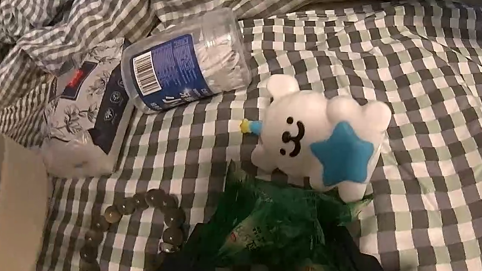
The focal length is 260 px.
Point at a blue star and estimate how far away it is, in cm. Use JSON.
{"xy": [346, 155], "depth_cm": 11.0}
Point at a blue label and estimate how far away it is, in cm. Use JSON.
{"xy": [187, 68], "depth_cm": 15.8}
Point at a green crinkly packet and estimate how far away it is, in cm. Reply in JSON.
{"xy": [285, 230], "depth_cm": 10.0}
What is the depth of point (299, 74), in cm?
18.6
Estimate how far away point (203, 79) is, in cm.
16.6
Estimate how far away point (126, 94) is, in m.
0.176
